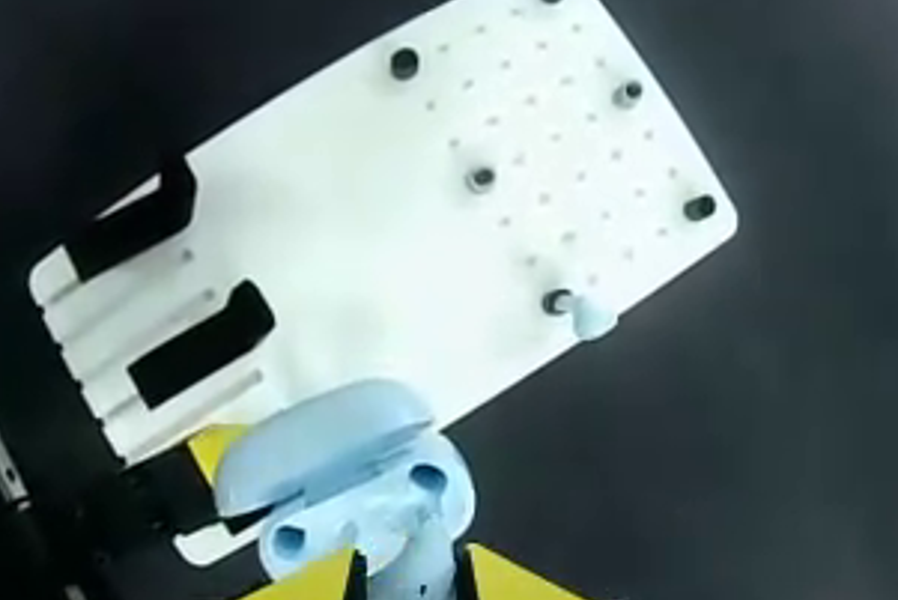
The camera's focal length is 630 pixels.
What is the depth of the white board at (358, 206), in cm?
27.3
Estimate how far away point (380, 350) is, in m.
0.261
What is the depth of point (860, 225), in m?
0.278
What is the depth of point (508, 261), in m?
0.264
